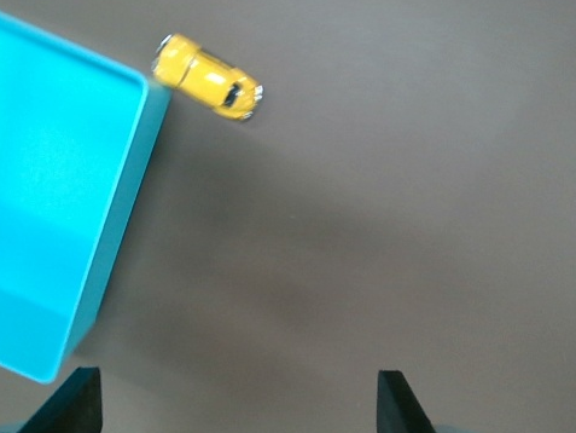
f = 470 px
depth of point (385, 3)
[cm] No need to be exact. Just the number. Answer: 45
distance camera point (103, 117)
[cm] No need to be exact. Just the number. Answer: 49
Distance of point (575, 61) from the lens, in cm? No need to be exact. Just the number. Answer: 46
